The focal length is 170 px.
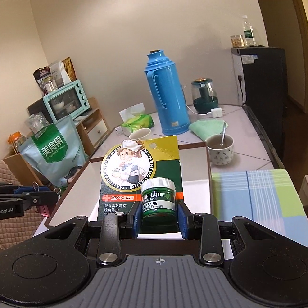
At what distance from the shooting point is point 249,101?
35.68 inches

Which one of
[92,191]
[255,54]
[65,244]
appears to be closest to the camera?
[65,244]

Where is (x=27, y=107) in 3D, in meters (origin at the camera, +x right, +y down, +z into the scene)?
(-1.059, -0.404, 1.170)

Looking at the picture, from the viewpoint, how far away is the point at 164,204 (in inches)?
4.93

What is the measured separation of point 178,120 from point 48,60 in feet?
4.961

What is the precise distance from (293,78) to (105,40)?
276.3cm

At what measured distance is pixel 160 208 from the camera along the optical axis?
123 millimetres

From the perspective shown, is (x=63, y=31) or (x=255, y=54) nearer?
(x=255, y=54)

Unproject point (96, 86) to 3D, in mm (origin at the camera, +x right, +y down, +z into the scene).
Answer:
(-506, -600, 1421)

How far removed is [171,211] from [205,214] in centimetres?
3.5

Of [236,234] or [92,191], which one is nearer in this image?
[236,234]

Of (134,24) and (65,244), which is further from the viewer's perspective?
(134,24)

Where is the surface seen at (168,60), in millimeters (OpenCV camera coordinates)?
(52, -360, 612)

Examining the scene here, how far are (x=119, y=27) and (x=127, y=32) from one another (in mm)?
82

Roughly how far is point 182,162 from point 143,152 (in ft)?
0.883

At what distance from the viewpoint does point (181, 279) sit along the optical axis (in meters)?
0.044

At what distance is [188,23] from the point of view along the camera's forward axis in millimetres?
973

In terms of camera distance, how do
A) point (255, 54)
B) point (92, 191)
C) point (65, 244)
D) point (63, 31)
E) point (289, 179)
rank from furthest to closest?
point (63, 31) → point (255, 54) → point (92, 191) → point (289, 179) → point (65, 244)

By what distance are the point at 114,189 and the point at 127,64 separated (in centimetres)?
134.3

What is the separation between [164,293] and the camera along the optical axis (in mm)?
39

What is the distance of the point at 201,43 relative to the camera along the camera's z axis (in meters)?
1.044

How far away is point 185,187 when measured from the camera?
455 millimetres

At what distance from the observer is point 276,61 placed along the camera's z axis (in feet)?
2.346
